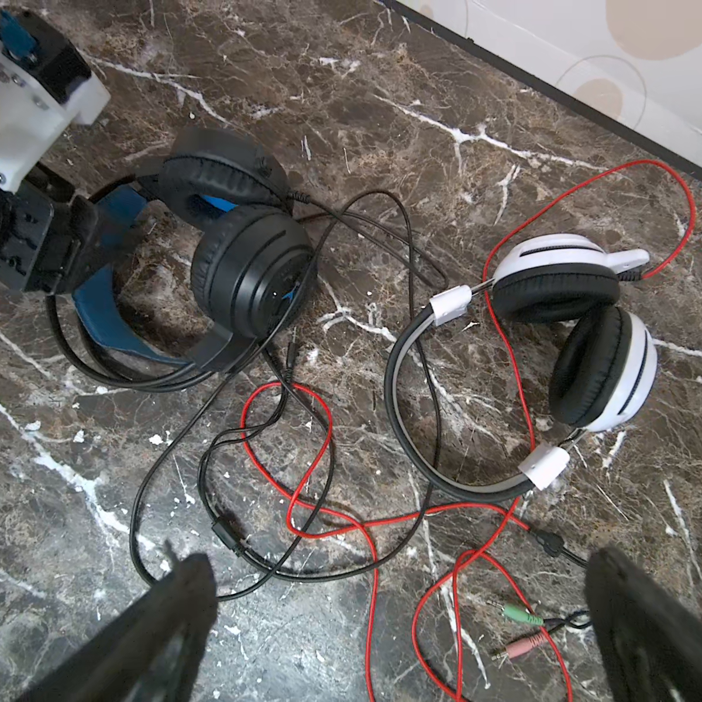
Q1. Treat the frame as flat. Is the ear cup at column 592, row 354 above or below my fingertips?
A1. The ear cup at column 592, row 354 appears above the fingertips in the frame.

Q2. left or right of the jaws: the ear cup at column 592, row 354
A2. Easy: right.

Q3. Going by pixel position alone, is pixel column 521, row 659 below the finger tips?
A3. Yes.

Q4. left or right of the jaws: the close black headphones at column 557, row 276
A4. Easy: right.

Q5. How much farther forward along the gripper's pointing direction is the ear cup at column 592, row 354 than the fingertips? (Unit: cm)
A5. About 19.5 centimeters, forward only.

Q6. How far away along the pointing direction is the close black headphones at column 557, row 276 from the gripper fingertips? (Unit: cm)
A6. That'd be 22.4 centimeters.

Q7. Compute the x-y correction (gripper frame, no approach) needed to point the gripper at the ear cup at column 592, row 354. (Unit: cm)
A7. Move 14.4 centimeters right and 4.9 centimeters down.

